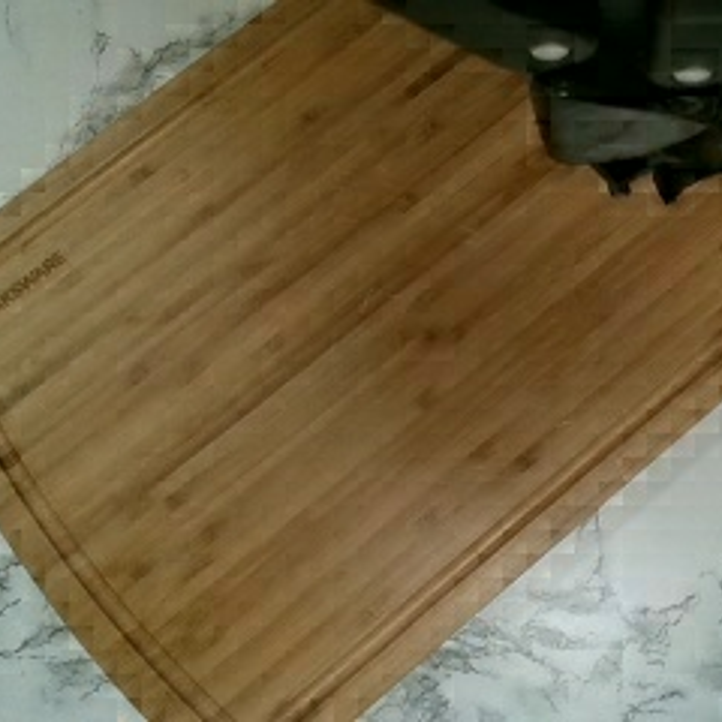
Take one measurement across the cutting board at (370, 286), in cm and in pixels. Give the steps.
Actual span ≈ 29.3 cm
Edge pixels: (186, 73), (576, 523)
Span in the image = √((576 - 186)² + (523 - 73)²) = 595 px
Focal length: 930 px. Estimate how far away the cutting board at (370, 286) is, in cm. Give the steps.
Depth = focal length · actual span / span in the image = 930 · 29.3 / 595 = 45.8 cm
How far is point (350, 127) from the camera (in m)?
0.458
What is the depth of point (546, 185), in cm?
44.7
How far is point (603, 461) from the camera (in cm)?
42.0
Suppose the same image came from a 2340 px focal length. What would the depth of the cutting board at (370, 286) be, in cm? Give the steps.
Depth = focal length · actual span / span in the image = 2340 · 29.3 / 595 = 115.2 cm
